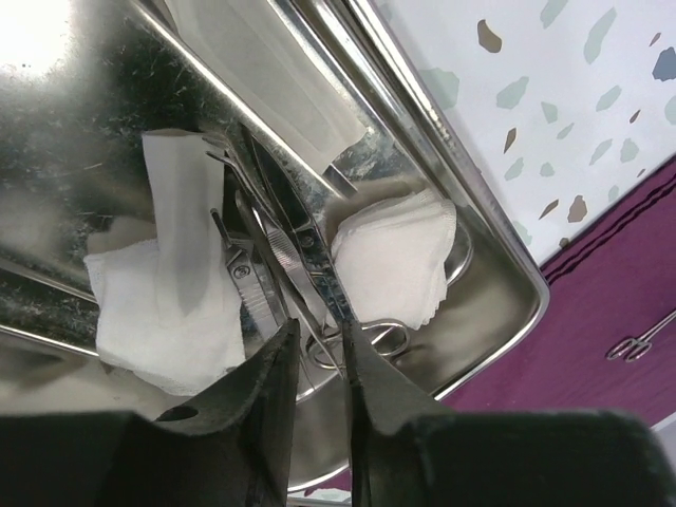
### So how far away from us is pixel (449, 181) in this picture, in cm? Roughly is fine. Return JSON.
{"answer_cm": 17}

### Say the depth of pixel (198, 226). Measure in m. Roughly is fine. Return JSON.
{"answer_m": 0.13}

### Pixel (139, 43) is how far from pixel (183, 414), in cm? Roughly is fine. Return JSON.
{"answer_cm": 9}

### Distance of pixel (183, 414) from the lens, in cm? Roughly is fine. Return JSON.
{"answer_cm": 7}

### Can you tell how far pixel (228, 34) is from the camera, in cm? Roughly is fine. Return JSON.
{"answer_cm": 11}

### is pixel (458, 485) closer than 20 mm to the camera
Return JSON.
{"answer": false}

